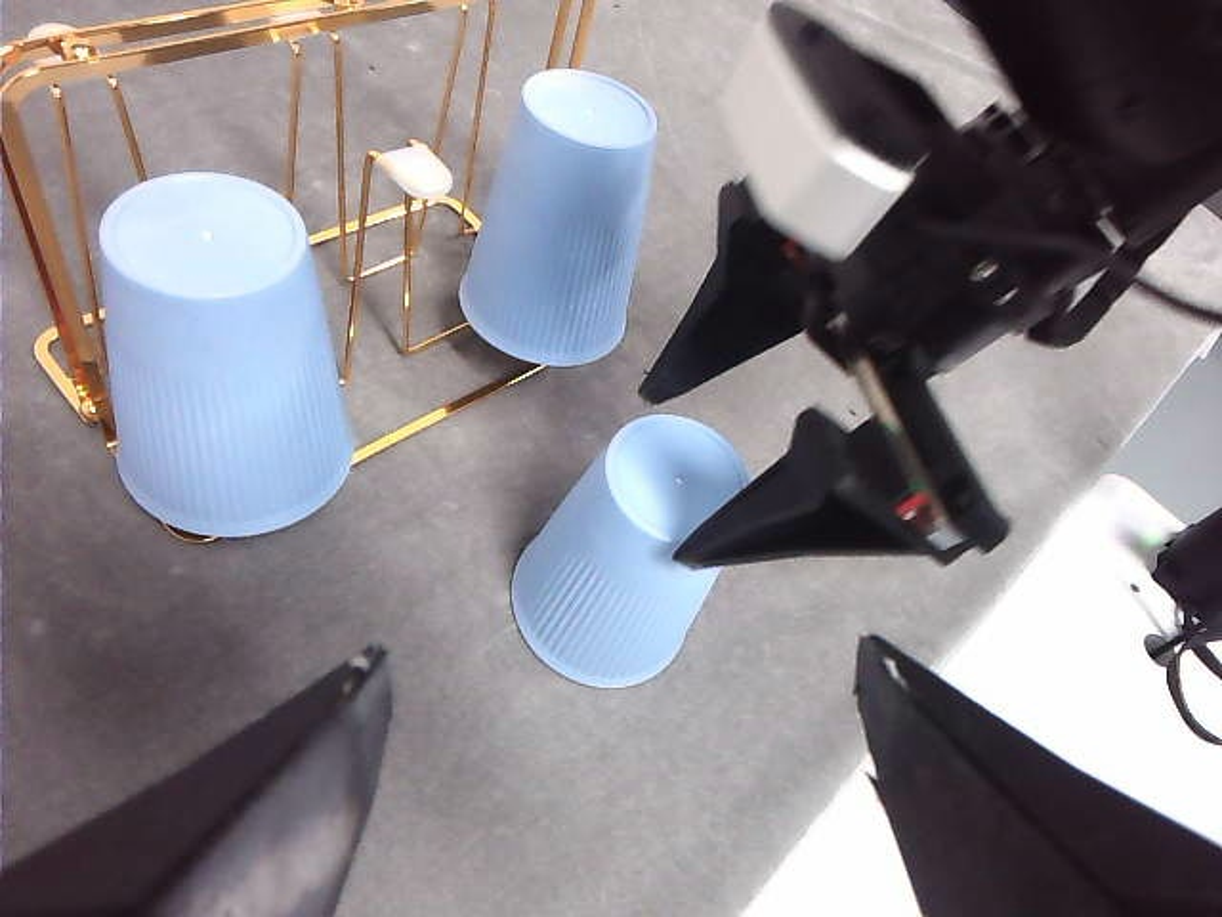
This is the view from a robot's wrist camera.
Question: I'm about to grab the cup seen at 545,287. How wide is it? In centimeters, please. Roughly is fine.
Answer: 7 centimeters

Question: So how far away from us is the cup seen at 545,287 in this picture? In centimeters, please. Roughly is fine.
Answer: 38 centimeters

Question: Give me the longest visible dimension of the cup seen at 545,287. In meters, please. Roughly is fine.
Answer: 0.12 meters

